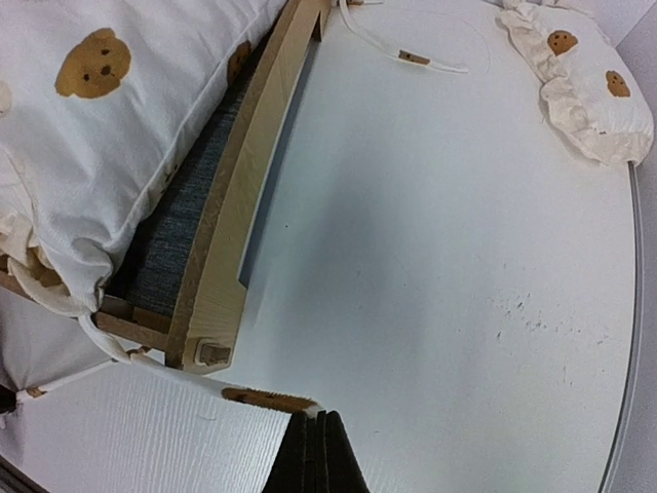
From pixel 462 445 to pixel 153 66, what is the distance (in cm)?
33.0

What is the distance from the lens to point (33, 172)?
119 mm

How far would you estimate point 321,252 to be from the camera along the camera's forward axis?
0.276 m

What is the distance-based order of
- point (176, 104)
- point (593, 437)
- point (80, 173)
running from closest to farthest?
point (80, 173) → point (176, 104) → point (593, 437)

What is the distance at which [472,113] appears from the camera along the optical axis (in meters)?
0.315

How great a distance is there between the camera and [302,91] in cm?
31.7

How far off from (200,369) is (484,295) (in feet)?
0.727

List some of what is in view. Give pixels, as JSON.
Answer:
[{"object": "loose tie string", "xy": [402, 53]}]

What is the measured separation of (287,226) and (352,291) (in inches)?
2.85

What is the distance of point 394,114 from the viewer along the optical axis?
0.312 meters

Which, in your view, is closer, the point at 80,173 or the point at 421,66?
the point at 80,173

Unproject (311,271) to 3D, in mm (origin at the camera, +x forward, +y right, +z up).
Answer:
(272, -7, -19)

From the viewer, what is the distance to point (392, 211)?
28.6 centimetres

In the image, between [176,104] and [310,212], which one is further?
[310,212]

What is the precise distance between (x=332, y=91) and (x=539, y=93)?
24.3cm

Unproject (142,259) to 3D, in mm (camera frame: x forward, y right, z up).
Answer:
(189, -105, -7)

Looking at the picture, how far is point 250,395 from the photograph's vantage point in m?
0.102

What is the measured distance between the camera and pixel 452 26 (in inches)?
13.82
